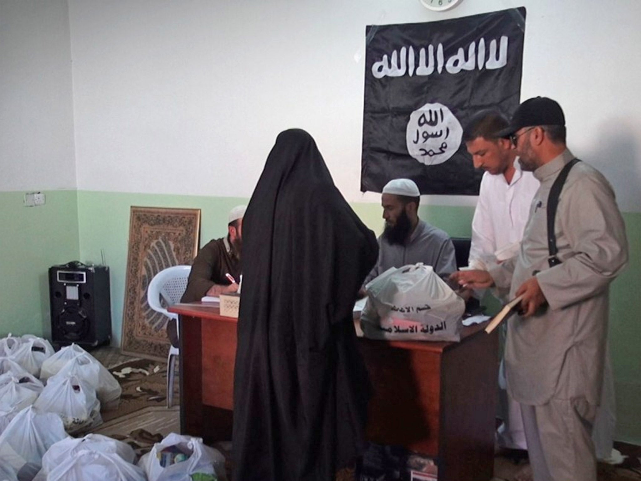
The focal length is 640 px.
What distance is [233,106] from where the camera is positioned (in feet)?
14.9

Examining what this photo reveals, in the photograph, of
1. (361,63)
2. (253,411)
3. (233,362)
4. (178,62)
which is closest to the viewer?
(253,411)

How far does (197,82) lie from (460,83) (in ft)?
6.53

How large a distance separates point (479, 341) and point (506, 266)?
330mm

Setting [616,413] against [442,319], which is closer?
[442,319]

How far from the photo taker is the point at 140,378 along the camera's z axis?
4.40 m

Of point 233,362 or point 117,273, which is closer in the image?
point 233,362

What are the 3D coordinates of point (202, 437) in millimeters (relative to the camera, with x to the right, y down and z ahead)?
(-593, 989, 3207)

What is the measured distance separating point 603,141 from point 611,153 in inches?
3.0

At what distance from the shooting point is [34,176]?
4.93 m

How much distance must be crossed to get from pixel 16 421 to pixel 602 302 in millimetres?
2502

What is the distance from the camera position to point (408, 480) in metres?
2.40

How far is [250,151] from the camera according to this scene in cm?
449

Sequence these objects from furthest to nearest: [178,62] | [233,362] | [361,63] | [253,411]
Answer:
[178,62] → [361,63] → [233,362] → [253,411]

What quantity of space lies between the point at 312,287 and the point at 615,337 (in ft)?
6.78

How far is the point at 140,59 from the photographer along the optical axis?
16.1 feet

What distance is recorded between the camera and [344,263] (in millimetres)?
2107

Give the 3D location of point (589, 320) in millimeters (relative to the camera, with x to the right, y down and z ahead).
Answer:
(887, 262, 2098)

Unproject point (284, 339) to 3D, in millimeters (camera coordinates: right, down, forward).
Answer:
(-122, 331, 2127)

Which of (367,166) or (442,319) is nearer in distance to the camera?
(442,319)

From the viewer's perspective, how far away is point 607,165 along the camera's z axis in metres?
3.30

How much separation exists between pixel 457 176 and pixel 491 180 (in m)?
0.52

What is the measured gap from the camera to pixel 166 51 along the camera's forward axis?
15.7ft
